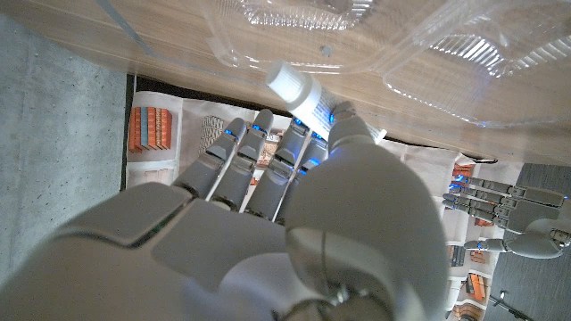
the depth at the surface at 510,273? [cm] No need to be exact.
About 150 cm
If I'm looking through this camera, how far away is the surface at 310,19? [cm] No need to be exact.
About 19 cm
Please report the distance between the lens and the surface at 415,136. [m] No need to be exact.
About 0.66 m
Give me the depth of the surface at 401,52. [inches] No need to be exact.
About 8 in
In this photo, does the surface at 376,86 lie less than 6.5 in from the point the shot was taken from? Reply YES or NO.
NO
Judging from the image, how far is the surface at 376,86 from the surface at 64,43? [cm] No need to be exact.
About 63 cm
